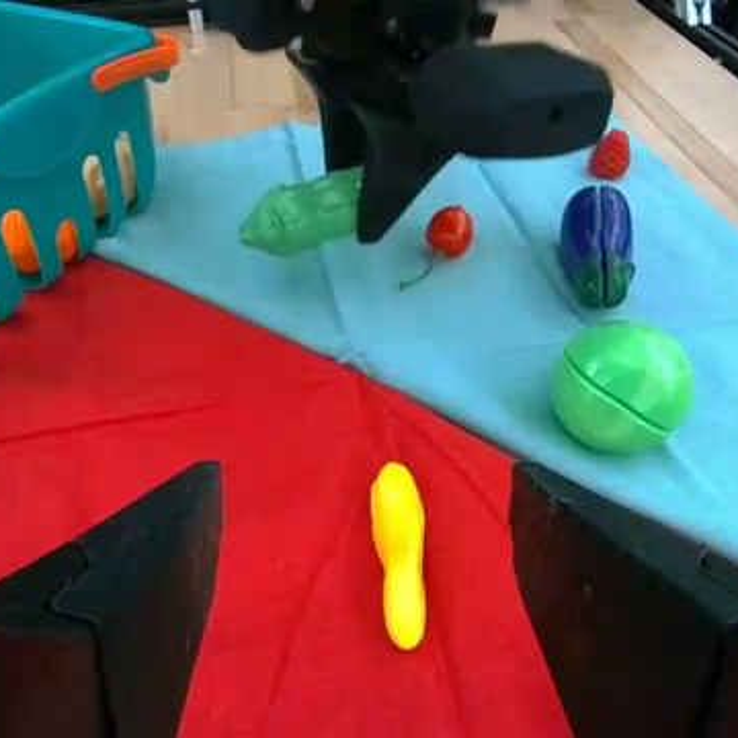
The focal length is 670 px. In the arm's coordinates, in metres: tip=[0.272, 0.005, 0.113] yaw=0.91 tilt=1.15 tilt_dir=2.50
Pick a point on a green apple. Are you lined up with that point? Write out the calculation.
Green apple: pixel (622, 384)
Where the gripper would land if lowered vertically: (366, 723)
Offset right in the picture ≈ 0.097 m
Offset up in the picture ≈ 0.099 m
Picture right, in the arm's axes = (cos(yaw), sin(yaw)) = (cos(0.91), sin(0.91)) = (0.614, 0.790)
Picture up, in the arm's axes = (-sin(yaw), cos(yaw)) = (-0.790, 0.614)
Move = offset right · picture right + offset up · picture up = 0.097 · (0.614, 0.790) + 0.099 · (-0.790, 0.614) = (-0.019, 0.137) m
Goal = tip + move = (0.272, 0.005) + (-0.019, 0.137) = (0.253, 0.142) m
Length of the move = √((-0.019)² + 0.137²) = 0.138 m
Lined up (within 0.02 m)? 0.138 ≥ 0.02, so no
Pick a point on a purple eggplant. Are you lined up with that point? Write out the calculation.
Purple eggplant: pixel (595, 234)
Where the gripper would land if lowered vertically: (366, 723)
Offset right in the picture ≈ 0.121 m
Offset up in the picture ≈ 0.204 m
Picture right, in the arm's axes = (cos(yaw), sin(yaw)) = (cos(0.91), sin(0.91)) = (0.614, 0.790)
Picture up, in the arm's axes = (-sin(yaw), cos(yaw)) = (-0.790, 0.614)
Move = offset right · picture right + offset up · picture up = 0.121 · (0.614, 0.790) + 0.204 · (-0.790, 0.614) = (-0.087, 0.221) m
Goal = tip + move = (0.272, 0.005) + (-0.087, 0.221) = (0.185, 0.226) m
Length of the move = √((-0.087)² + 0.221²) = 0.238 m
Lined up (within 0.02 m)? 0.238 ≥ 0.02, so no
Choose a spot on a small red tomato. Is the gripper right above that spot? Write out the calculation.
Small red tomato: pixel (447, 232)
Where the gripper would land if lowered vertically: (366, 723)
Offset right in the picture ≈ 0.056 m
Offset up in the picture ≈ 0.226 m
Picture right, in the arm's axes = (cos(yaw), sin(yaw)) = (cos(0.91), sin(0.91)) = (0.614, 0.790)
Picture up, in the arm's axes = (-sin(yaw), cos(yaw)) = (-0.790, 0.614)
Move = offset right · picture right + offset up · picture up = 0.056 · (0.614, 0.790) + 0.226 · (-0.790, 0.614) = (-0.144, 0.183) m
Goal = tip + move = (0.272, 0.005) + (-0.144, 0.183) = (0.128, 0.188) m
Length of the move = √((-0.144)² + 0.183²) = 0.233 m
Lined up (within 0.02 m)? 0.233 ≥ 0.02, so no
